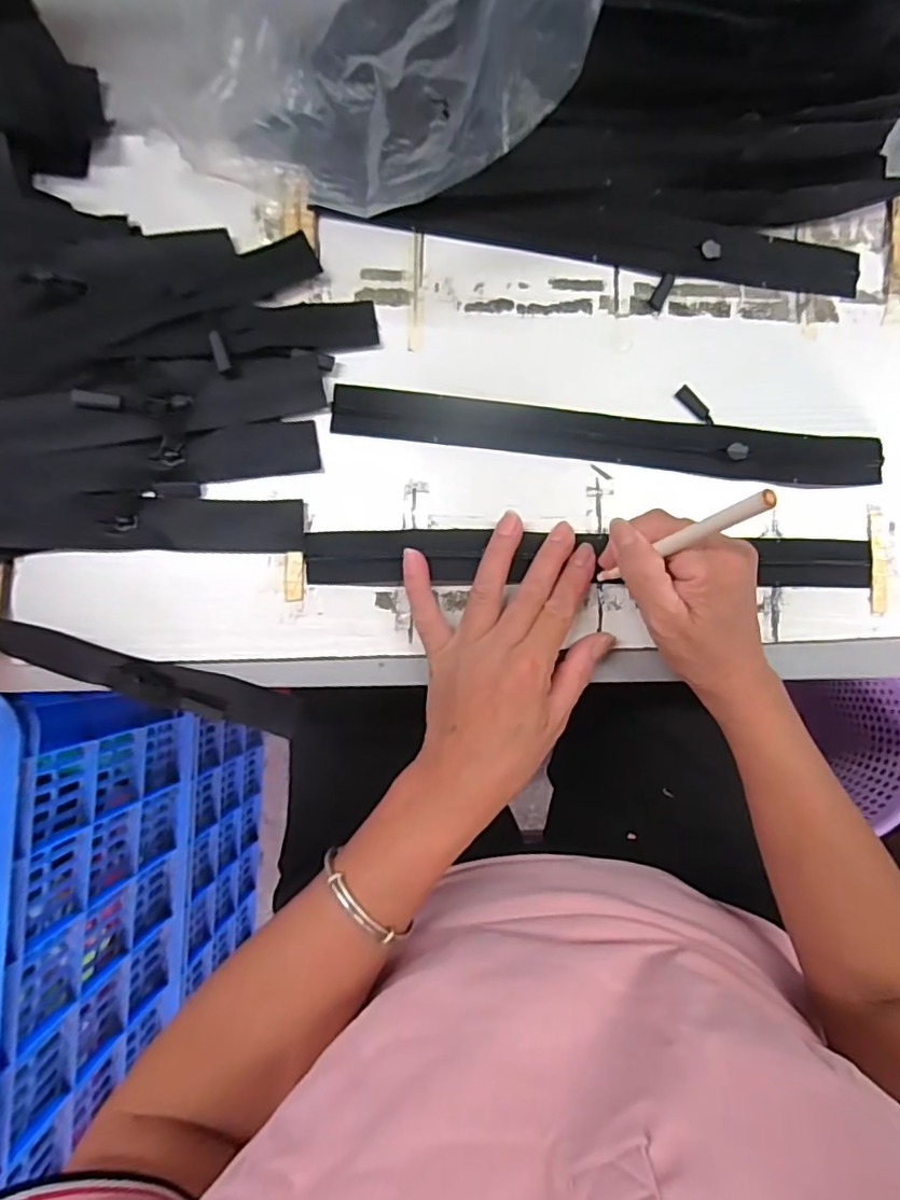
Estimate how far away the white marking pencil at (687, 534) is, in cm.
32.4
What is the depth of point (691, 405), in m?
0.395
